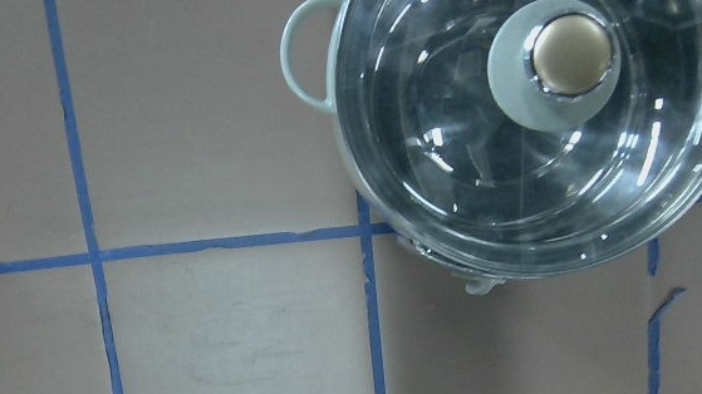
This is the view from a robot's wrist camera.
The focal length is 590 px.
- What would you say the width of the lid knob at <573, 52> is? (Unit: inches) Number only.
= 1.5
